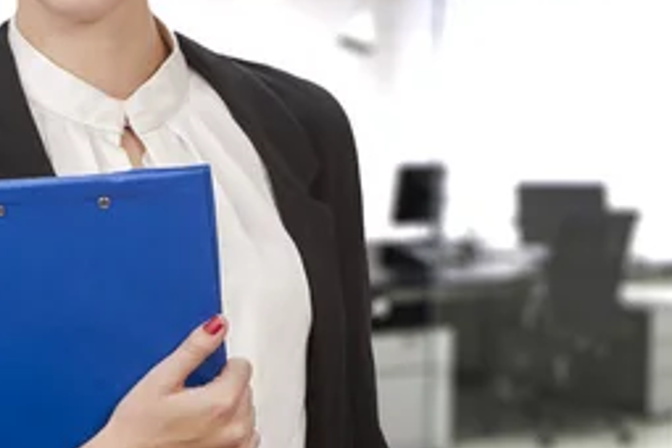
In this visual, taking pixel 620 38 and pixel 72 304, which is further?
pixel 620 38

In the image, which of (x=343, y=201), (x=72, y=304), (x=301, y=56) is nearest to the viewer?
(x=72, y=304)

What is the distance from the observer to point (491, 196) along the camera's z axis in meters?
3.85

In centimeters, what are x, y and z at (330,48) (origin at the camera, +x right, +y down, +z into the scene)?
(-1, -44, 365)

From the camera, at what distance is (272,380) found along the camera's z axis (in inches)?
47.6

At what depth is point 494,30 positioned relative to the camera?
382 cm

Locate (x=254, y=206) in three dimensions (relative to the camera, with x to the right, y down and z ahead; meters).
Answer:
(-0.07, -0.01, 1.24)

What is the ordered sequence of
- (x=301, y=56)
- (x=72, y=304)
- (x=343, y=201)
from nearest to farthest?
1. (x=72, y=304)
2. (x=343, y=201)
3. (x=301, y=56)

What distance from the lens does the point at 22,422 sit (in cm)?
106

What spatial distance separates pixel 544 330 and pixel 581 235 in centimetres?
29

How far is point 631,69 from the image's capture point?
4115 mm

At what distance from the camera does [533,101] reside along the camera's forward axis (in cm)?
391

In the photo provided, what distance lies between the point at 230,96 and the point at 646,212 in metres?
3.09

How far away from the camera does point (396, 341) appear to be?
3652mm

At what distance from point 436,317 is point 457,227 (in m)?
0.24

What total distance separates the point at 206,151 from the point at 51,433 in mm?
297

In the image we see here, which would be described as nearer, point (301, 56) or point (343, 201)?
point (343, 201)

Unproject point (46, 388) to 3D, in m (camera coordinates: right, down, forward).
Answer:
(-0.20, 0.12, 1.05)

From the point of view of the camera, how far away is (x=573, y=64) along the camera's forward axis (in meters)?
3.97

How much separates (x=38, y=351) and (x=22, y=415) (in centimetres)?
5

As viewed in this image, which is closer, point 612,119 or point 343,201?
point 343,201

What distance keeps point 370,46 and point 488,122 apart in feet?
1.32

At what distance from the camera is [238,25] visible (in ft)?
10.6
